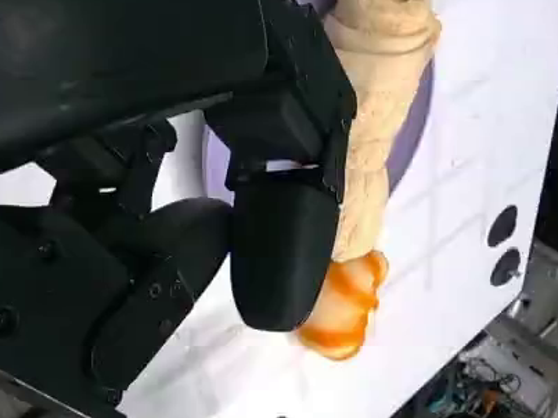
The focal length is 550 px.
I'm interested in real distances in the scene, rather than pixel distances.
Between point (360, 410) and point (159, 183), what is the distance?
0.44 meters

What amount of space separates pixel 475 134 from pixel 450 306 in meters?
0.24

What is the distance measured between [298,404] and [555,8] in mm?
459

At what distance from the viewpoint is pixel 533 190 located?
26.69 inches

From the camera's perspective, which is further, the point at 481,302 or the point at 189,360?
the point at 481,302

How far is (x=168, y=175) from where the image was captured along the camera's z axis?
32.2cm

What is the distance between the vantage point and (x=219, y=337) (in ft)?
1.37

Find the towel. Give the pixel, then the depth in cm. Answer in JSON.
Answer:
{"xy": [373, 116], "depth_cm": 32.2}

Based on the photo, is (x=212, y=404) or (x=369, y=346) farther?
(x=369, y=346)

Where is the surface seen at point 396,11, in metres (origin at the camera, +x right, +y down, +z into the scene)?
(0.064, -0.109, 0.300)

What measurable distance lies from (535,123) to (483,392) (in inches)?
85.43

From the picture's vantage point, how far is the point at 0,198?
0.26m

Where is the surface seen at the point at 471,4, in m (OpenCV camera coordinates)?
(0.153, -0.163, 0.434)

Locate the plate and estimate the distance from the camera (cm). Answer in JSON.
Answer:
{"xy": [424, 110], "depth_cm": 41.3}

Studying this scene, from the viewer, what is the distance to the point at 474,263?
2.170 ft

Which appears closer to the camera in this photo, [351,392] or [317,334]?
[317,334]

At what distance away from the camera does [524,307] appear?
2551 mm

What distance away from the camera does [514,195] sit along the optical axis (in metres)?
0.65

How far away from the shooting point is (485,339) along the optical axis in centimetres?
234.1
